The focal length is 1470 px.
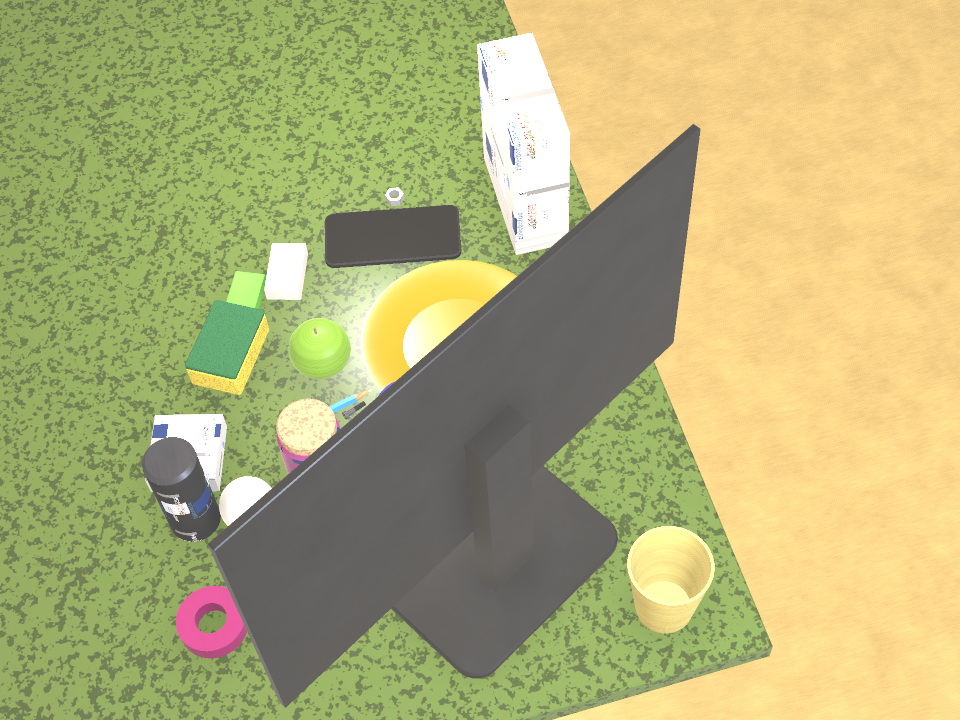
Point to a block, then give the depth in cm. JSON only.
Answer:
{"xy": [286, 271], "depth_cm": 168.0}

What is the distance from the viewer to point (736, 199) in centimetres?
271.8

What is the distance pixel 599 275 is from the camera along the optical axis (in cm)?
125.4

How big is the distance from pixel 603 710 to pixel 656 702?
0.08 m

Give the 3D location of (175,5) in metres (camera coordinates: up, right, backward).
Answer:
(0.468, -0.402, -1.948)

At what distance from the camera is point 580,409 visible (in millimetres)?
1416

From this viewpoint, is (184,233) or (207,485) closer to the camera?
(207,485)

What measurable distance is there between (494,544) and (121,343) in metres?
0.54

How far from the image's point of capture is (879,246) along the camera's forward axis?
264.7cm

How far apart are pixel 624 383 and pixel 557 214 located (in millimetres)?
276

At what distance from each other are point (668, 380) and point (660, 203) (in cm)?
127.7

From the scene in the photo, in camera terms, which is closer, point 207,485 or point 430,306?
point 207,485

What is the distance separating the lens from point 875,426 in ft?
8.04

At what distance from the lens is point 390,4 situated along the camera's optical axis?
1933mm

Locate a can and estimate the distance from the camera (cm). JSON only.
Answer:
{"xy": [181, 488], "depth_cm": 142.6}

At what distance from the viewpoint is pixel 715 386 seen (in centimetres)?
250.4

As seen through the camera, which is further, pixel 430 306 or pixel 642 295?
pixel 430 306

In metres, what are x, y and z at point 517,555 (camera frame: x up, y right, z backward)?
(-0.192, 0.037, -1.452)

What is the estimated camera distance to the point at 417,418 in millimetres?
1155
